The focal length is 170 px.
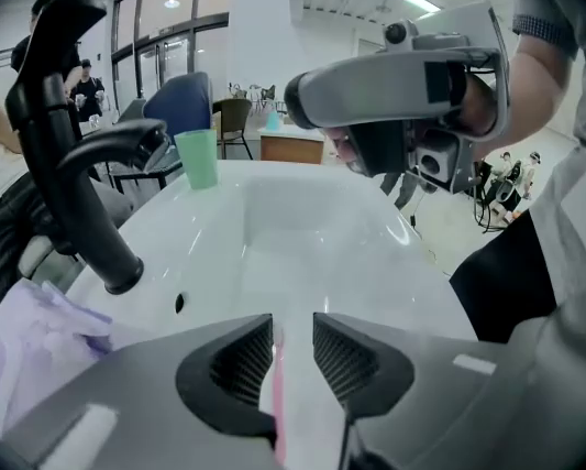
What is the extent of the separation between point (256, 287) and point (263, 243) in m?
0.09

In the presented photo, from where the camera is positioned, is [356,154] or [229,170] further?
[229,170]

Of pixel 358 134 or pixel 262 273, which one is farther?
pixel 262 273

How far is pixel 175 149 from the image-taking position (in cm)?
66.7

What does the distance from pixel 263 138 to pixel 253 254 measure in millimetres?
867

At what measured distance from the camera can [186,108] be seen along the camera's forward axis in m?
0.64

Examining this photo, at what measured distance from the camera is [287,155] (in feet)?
3.19

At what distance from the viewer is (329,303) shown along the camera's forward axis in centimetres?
25.5

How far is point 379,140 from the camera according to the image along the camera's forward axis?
99mm

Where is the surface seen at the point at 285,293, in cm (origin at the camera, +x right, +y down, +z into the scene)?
(-1.3, 9.7, 26.7)

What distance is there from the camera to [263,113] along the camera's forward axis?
2.43m

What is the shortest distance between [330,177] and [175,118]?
0.92m

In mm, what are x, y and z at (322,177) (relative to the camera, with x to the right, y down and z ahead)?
(62, -120, 335)

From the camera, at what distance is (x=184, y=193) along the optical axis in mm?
249

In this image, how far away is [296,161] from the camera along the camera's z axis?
99.2 centimetres

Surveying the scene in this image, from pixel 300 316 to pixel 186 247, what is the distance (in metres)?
0.19

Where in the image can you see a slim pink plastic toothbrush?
(276, 396)

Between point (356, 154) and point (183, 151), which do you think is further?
point (183, 151)
